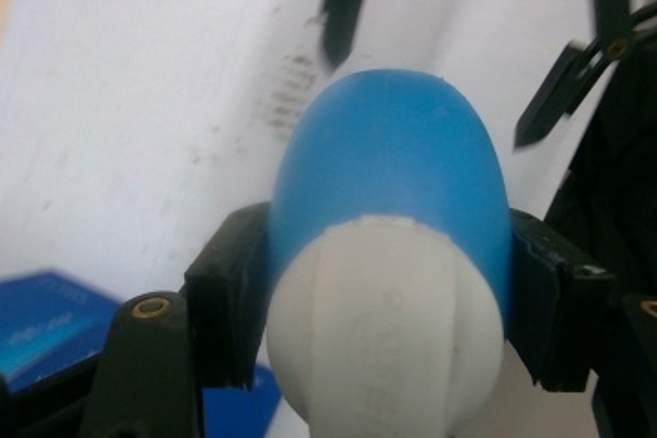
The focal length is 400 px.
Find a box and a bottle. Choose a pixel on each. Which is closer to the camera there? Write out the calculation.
Box: pixel (24, 329), depth ≈ 27.3 cm
Bottle: pixel (389, 174), depth ≈ 7.6 cm
Depths: 7.6 < 27.3
Answer: bottle
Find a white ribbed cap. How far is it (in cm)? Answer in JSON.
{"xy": [384, 329], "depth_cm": 6.0}
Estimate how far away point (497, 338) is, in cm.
7.2
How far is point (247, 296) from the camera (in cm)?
8.0
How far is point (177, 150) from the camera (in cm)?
34.9
